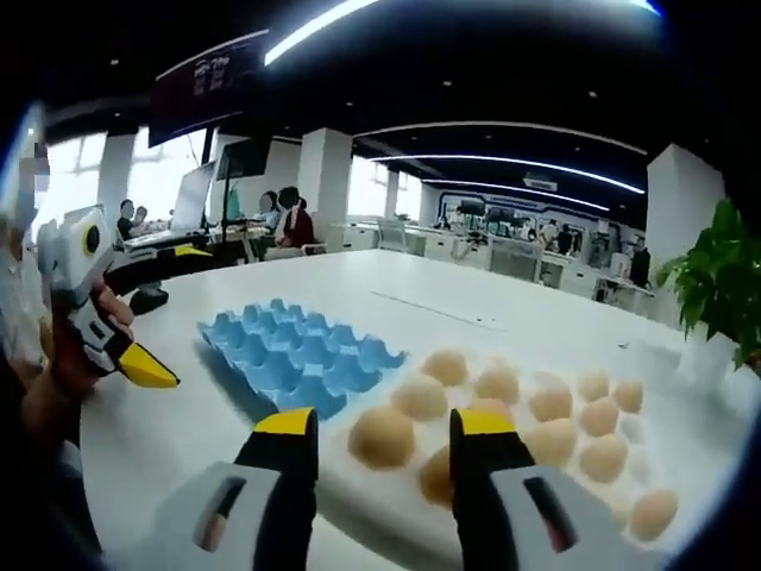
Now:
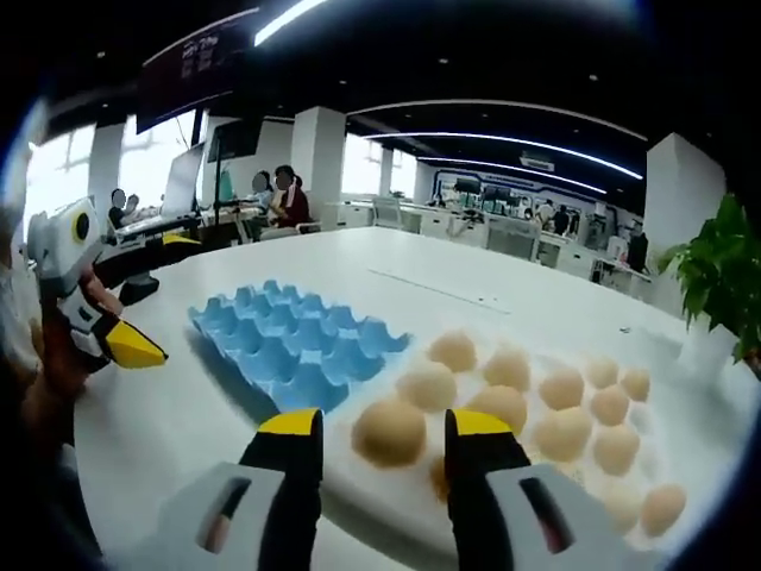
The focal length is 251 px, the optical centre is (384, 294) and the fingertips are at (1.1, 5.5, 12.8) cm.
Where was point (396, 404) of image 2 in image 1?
[389, 413]
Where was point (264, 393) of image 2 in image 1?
[269, 400]
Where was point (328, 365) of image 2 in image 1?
[329, 378]
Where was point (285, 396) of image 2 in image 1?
[289, 405]
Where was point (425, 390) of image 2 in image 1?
[416, 401]
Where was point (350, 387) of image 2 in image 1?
[348, 397]
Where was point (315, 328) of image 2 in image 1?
[318, 345]
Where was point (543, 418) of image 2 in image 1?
[531, 428]
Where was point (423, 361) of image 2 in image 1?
[417, 375]
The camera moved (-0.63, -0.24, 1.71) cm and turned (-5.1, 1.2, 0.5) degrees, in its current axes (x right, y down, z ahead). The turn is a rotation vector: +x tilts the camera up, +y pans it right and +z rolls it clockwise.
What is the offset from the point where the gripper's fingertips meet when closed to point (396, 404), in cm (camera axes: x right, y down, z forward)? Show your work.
Match in image 1: (389, 413)
Lens distortion: too large to triangulate
Estimated depth ≈ 13.3 cm
Right of the camera ≈ 0.7 cm
Down from the camera ≈ 6.3 cm
From the fingertips = (right, down, depth) − fingertips = (0.7, 6.3, 13.3) − (1.1, 5.5, 12.8) = (-0.4, 0.8, 0.5) cm
If I closed now, would that point be between the fingertips? maybe
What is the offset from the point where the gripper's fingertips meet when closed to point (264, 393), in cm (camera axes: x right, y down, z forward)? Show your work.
Match in image 1: (269, 400)
Lens distortion: too large to triangulate
Estimated depth ≈ 15.1 cm
Right of the camera ≈ -8.3 cm
Down from the camera ≈ 6.9 cm
From the fingertips = (right, down, depth) − fingertips = (-8.3, 6.9, 15.1) − (1.1, 5.5, 12.8) = (-9.4, 1.4, 2.3) cm
If I closed now, would that point be between the fingertips? no
